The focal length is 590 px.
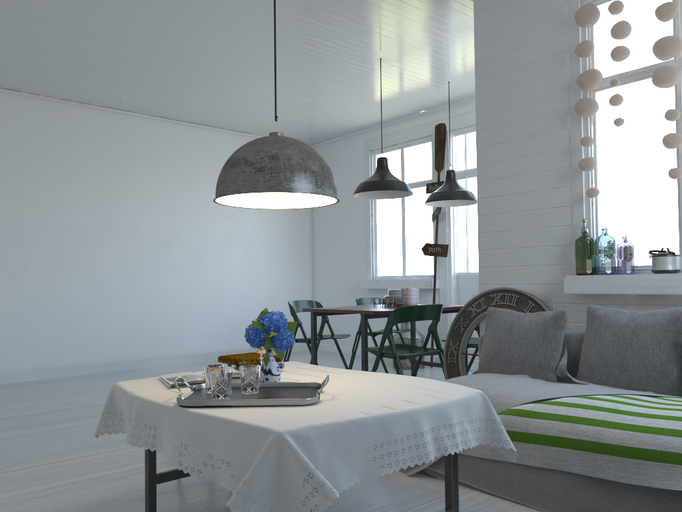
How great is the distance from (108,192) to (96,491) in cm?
563

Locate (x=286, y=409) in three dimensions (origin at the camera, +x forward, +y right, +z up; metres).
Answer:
(2.26, -0.21, -0.55)

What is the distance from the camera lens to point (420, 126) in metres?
8.69

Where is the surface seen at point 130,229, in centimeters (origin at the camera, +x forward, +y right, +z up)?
(842, -300, 54)

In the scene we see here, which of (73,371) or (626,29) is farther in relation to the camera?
(73,371)

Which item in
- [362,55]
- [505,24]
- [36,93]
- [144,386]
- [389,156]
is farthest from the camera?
[389,156]

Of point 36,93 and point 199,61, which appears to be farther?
point 36,93

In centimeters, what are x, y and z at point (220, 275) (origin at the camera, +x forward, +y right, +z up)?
(936, -192, -13)

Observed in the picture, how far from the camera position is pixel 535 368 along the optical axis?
12.9ft

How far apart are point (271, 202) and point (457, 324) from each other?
260 cm

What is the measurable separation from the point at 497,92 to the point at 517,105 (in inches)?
9.8

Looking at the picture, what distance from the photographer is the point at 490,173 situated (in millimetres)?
5020

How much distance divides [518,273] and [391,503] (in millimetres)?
2349

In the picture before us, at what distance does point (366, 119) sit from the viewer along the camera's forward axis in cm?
898

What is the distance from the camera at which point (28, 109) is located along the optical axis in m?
7.59

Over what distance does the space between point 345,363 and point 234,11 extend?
3.94 m

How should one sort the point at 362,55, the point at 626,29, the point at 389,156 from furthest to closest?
1. the point at 389,156
2. the point at 362,55
3. the point at 626,29

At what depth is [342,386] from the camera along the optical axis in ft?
9.03

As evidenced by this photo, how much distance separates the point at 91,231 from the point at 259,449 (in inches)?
272

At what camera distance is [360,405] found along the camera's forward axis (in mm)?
2340

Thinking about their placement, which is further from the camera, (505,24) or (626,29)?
(505,24)

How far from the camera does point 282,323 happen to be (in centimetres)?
273

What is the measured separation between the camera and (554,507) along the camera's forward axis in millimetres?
2988
